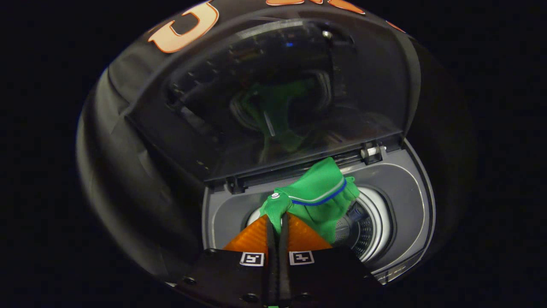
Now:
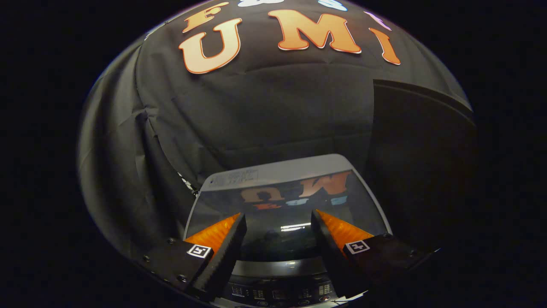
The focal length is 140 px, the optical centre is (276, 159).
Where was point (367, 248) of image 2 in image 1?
on the gripper
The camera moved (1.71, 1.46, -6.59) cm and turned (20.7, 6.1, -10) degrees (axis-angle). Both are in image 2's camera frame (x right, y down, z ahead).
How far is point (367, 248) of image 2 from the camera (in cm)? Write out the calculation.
In image 1: it moves with the camera, so can't triangulate
Depth by eye ≈ 6.0 cm
